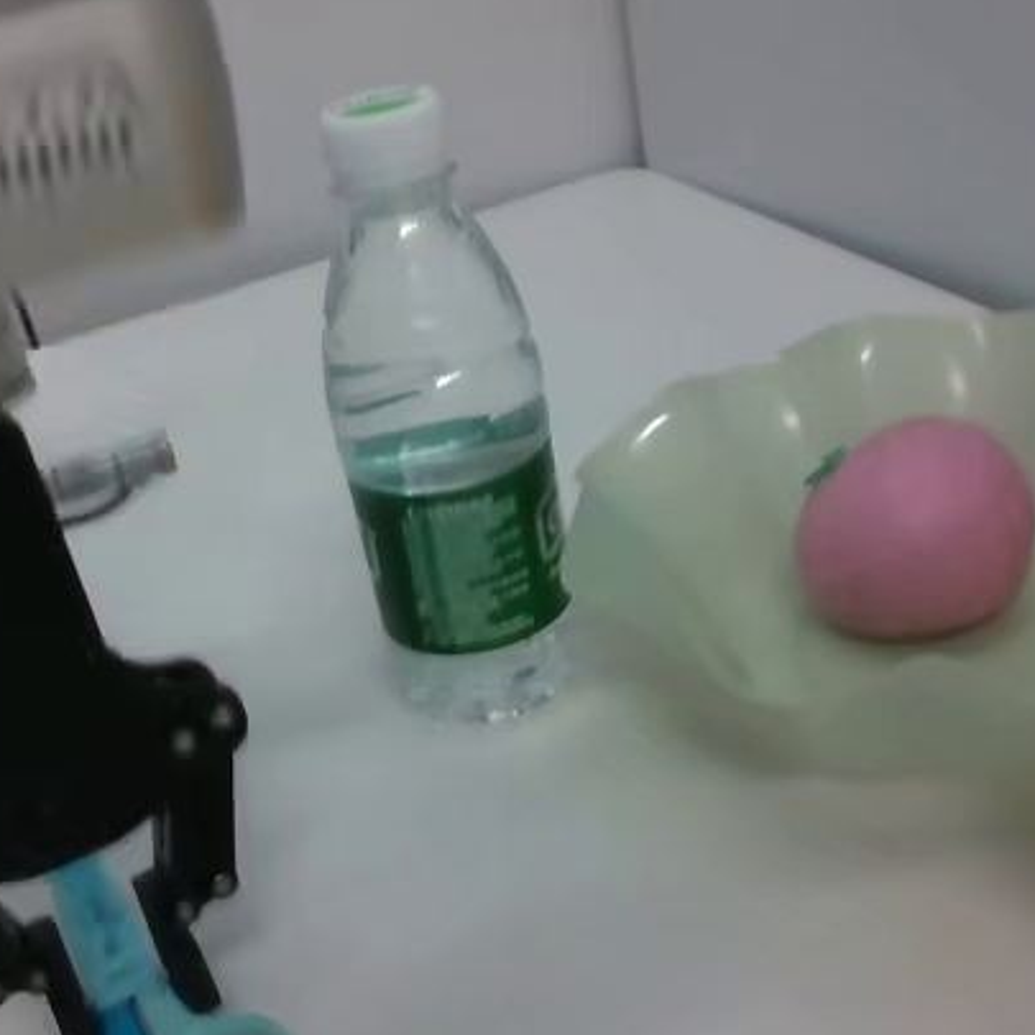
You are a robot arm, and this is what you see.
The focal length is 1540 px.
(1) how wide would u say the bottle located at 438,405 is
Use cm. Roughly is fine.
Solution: approximately 6 cm
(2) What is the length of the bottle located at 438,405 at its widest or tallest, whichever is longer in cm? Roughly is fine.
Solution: approximately 18 cm
